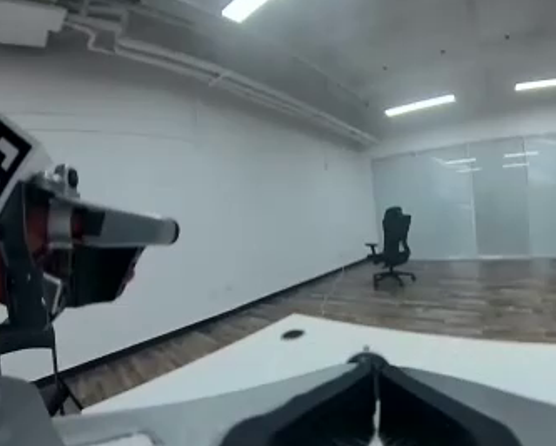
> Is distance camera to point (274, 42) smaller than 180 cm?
no
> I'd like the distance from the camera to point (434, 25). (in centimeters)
approximately 240 cm
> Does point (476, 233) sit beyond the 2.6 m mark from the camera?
yes
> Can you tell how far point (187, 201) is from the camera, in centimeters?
approximately 282 cm
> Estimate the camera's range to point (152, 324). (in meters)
approximately 2.46 m
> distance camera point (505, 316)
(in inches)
approximately 55 in
